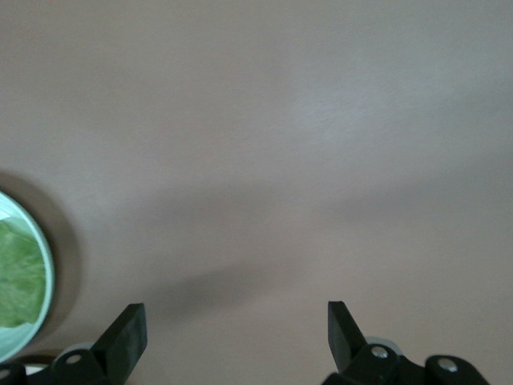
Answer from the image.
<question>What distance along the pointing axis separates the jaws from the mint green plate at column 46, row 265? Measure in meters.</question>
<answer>0.145 meters</answer>
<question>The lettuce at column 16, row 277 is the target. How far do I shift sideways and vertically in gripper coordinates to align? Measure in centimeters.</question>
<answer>Left by 23.0 centimeters, down by 4.0 centimeters</answer>
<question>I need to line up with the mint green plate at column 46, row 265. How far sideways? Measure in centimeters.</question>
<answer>Left by 20.1 centimeters</answer>
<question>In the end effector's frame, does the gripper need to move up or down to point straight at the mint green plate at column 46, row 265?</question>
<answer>Down</answer>
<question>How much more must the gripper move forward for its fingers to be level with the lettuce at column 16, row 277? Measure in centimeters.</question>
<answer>14.2 centimeters</answer>
